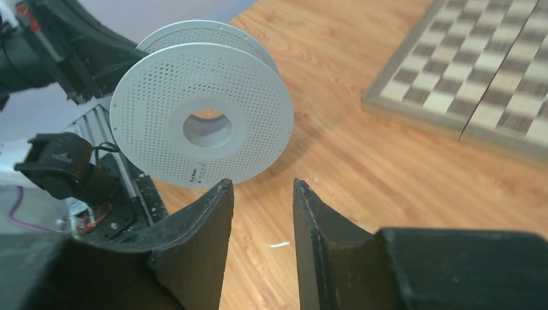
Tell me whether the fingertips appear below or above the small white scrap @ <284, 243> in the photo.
above
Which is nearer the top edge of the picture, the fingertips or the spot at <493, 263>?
the fingertips
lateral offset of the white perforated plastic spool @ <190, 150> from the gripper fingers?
8.9 cm left
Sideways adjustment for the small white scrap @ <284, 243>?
2.3 cm right
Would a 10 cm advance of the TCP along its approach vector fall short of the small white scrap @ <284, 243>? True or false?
false
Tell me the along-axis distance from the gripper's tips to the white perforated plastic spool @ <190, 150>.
12.9 cm
